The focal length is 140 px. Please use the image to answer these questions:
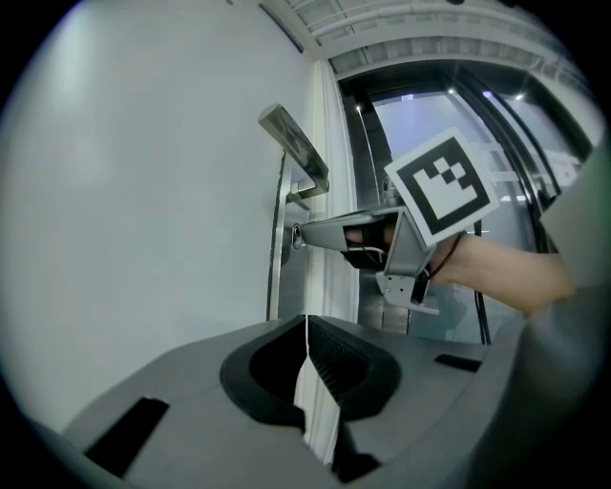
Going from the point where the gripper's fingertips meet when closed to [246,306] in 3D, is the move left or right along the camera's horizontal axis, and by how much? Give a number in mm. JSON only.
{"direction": "left", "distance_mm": 70}

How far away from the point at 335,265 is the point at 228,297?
0.18 m

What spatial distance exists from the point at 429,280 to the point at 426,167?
10.7 cm

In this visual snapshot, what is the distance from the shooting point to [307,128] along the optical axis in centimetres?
28.2

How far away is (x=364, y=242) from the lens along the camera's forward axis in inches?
5.09

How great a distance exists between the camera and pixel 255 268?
15.4 centimetres

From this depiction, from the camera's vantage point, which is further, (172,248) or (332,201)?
(332,201)

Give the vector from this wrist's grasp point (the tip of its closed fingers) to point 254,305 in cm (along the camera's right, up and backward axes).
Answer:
(-6.5, -1.3, -3.8)

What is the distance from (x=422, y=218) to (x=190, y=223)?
0.17 meters

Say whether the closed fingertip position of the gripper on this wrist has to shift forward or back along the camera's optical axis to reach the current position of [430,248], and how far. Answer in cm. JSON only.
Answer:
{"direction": "back", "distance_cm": 3.0}

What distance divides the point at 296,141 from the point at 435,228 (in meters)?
0.14

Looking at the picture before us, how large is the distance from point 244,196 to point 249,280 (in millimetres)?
92

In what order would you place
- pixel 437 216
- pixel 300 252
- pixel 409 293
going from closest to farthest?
pixel 437 216 → pixel 409 293 → pixel 300 252

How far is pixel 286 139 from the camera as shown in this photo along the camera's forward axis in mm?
118

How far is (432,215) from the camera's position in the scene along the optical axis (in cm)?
7.4

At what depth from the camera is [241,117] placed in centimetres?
13.5

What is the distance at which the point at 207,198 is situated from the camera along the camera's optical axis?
111 millimetres

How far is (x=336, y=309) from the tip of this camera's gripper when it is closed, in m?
0.16

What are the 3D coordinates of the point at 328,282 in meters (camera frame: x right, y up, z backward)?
(0.039, -0.063, -0.236)

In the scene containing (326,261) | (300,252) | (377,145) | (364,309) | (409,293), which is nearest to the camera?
(409,293)

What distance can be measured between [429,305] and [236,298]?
193 millimetres

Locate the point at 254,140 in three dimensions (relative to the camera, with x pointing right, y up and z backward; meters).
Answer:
(-0.066, 0.134, -0.156)

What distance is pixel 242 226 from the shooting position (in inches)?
5.61

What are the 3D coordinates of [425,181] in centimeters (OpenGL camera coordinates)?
(7.7, 4.1, -7.3)

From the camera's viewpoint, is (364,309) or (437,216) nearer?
(437,216)

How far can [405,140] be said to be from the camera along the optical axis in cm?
57.4

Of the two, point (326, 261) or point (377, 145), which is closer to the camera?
point (326, 261)
